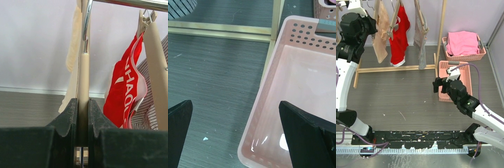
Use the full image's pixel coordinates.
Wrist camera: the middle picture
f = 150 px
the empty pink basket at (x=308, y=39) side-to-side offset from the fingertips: 162 millimetres to the right
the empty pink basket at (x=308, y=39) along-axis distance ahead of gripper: 212 millimetres
